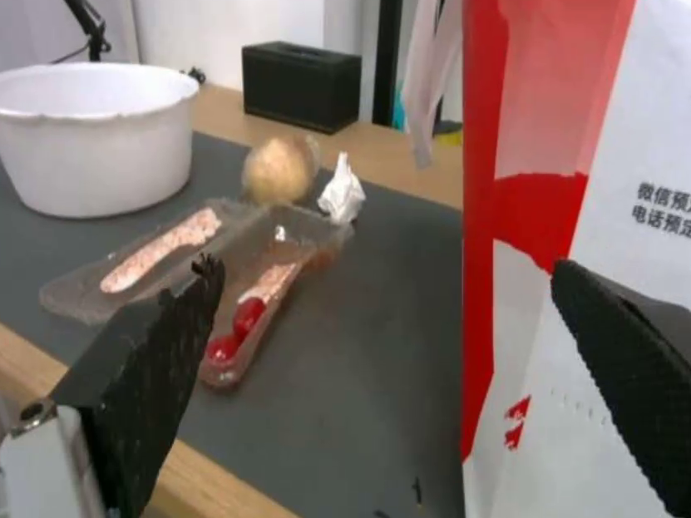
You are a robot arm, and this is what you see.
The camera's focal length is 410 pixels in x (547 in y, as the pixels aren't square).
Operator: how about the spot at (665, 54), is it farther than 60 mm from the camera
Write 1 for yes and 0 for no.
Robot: 1
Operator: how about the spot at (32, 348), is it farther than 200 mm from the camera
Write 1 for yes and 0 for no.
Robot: 1
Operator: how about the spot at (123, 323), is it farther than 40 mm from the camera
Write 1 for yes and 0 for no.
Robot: 1
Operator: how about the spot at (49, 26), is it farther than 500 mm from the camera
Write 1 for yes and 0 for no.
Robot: 1
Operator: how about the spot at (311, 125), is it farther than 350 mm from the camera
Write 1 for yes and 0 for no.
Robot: 1
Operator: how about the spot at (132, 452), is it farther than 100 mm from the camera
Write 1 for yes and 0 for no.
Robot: 0
